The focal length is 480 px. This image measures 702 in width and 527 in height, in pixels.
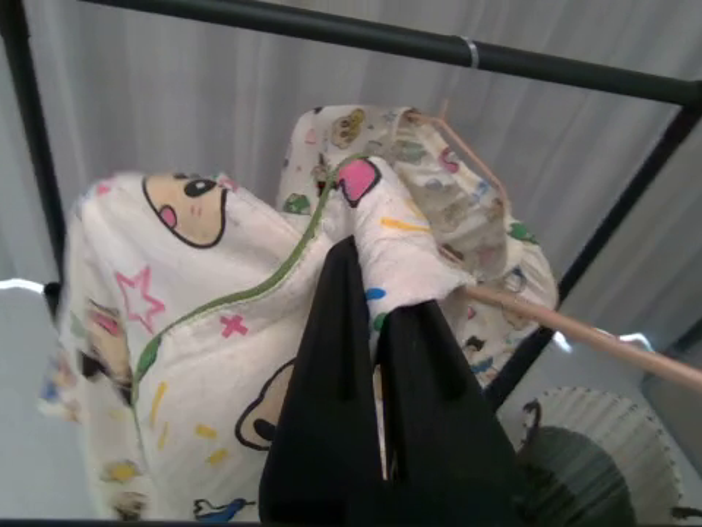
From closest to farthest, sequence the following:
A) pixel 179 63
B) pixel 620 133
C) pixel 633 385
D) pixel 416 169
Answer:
pixel 416 169 → pixel 179 63 → pixel 620 133 → pixel 633 385

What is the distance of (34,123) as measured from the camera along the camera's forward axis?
0.466 metres

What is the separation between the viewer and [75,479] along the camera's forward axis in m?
1.086

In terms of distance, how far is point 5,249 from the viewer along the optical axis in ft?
4.527

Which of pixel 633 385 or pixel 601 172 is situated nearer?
pixel 601 172

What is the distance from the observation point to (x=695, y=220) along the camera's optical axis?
1491 millimetres

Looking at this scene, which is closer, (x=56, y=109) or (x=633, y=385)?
(x=56, y=109)

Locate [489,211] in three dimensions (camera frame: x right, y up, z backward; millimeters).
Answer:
(149, 56, -520)

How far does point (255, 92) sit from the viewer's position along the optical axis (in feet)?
3.672

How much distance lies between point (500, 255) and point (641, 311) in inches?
62.45

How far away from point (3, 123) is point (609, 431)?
1616 mm

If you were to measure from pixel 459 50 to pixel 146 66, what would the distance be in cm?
85.8

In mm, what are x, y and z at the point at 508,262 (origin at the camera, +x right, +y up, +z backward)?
(159, 0, -490)

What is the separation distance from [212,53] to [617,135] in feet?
3.454

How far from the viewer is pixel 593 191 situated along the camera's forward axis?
4.629 ft

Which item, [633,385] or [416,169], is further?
[633,385]

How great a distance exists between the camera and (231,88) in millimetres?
1110

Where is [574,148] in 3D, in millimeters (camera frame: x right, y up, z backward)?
(600, 309, -1308)

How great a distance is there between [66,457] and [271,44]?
110.9 cm

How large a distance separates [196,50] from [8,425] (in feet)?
3.425

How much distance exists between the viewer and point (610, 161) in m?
1.344

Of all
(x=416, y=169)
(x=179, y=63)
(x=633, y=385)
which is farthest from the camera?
(x=633, y=385)

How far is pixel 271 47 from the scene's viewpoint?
3.412ft
